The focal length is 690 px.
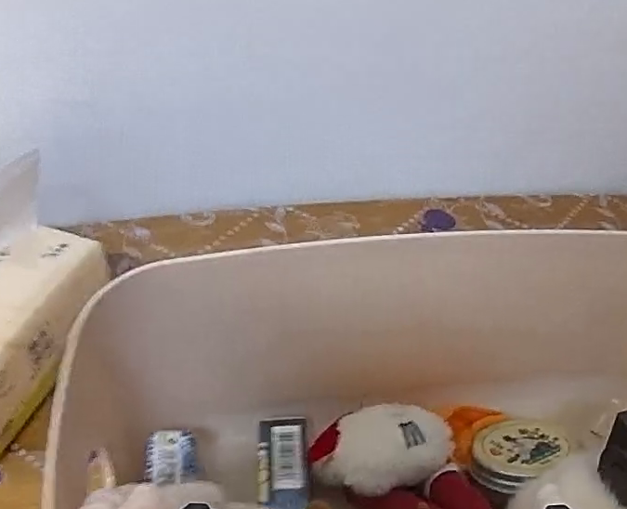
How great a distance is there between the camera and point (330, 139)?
0.464 meters

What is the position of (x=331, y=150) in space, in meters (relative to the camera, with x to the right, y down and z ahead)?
(0.011, -0.071, 0.470)

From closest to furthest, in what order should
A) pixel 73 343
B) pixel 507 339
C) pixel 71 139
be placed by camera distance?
pixel 73 343 < pixel 507 339 < pixel 71 139

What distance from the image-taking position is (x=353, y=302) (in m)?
0.301

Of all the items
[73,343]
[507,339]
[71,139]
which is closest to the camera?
[73,343]

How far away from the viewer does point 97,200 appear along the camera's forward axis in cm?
46.6

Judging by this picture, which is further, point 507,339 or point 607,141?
point 607,141

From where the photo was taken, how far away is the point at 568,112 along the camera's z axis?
0.471 metres

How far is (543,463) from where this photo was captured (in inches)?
11.18

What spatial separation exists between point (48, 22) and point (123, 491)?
0.291m

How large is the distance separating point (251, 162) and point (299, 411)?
0.644 ft

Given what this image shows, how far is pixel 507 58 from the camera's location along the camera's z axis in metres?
0.438

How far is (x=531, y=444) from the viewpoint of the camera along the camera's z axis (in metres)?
0.302

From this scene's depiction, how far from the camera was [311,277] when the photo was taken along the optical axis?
0.952 ft

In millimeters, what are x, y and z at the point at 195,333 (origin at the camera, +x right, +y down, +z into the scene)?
(-51, 33, 297)

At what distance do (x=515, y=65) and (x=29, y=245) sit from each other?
0.323 m

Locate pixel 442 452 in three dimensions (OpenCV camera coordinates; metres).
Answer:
(0.053, 0.082, 0.274)

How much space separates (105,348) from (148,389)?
4.1 centimetres

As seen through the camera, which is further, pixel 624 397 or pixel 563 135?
pixel 563 135

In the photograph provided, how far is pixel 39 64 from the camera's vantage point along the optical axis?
1.286 ft

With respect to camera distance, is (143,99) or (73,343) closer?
(73,343)

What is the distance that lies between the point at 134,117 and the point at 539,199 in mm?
304

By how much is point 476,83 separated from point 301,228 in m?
0.155
